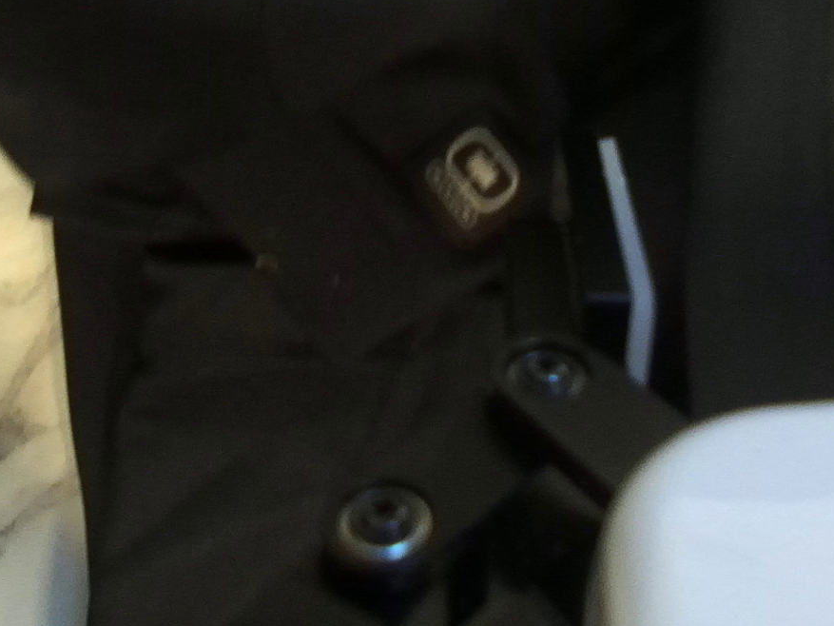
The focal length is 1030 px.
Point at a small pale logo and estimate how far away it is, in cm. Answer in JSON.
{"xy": [475, 175], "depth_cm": 21.5}
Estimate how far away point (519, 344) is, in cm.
10.7
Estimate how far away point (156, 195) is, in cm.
23.3
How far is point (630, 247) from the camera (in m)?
0.117
